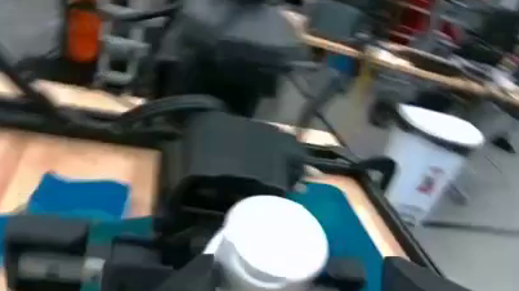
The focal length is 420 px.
[request] which way to nudge the arm for the white cap located at x=268, y=241, left or right
[reply] left
[request] depth from camera for the white cap located at x=268, y=241
Roughly is fine.
[reply] 11 centimetres
